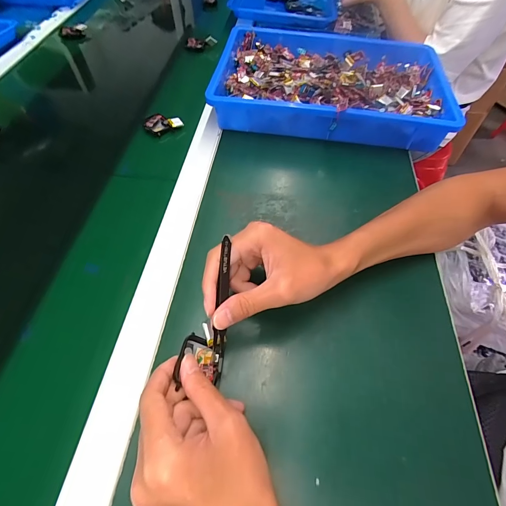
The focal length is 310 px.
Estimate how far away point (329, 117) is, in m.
0.50
